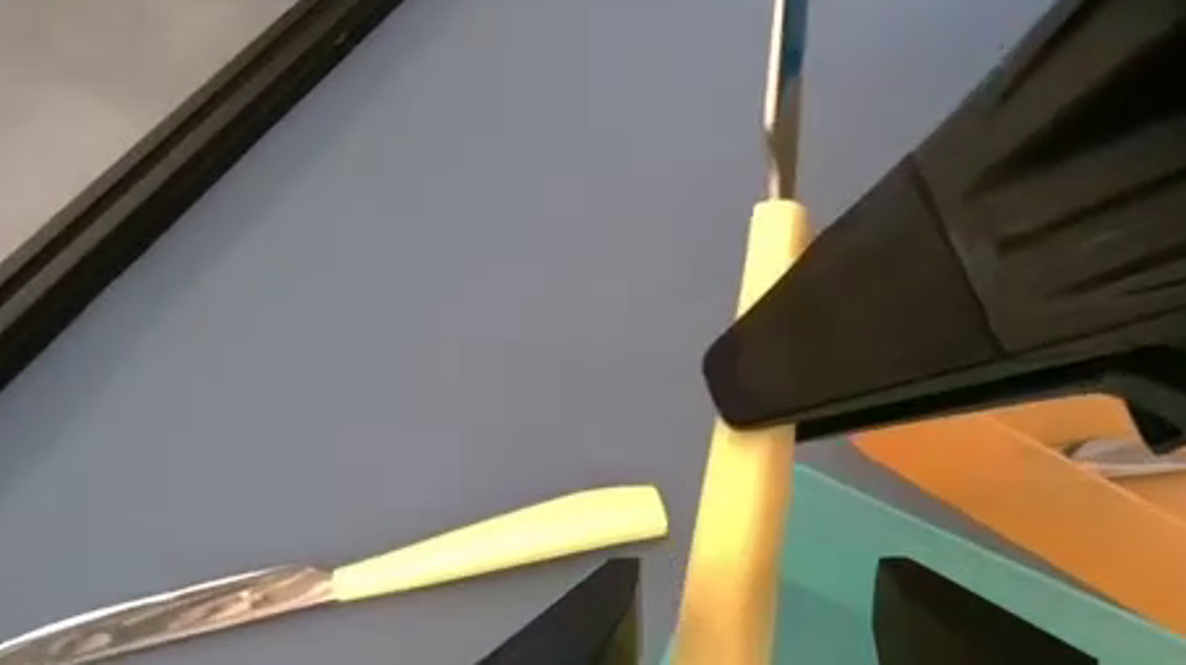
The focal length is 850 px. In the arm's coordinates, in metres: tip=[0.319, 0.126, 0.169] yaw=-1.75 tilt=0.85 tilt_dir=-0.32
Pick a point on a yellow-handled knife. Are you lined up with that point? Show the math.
Yellow-handled knife: at (723, 567)
Going straight down, the gripper lands at: (744, 607)
Gap right in the picture: about -0.003 m
Gap up in the picture: about 0.006 m
Picture right, in the arm's axes = (cos(yaw), sin(yaw)) = (cos(-1.75), sin(-1.75)) = (-0.178, -0.984)
Picture up, in the arm's axes = (-sin(yaw), cos(yaw)) = (0.984, -0.178)
Move = gap right * picture right + gap up * picture up = -0.003 * (-0.178, -0.984) + 0.006 * (0.984, -0.178) = (0.006, 0.002) m
Goal = tip + move = (0.319, 0.126) + (0.006, 0.002) = (0.325, 0.128) m
Length of the move = sqrt(0.006^2 + 0.002^2) = 0.006 m
Lined up (within 0.02 m)? 0.006 < 0.02, so yes
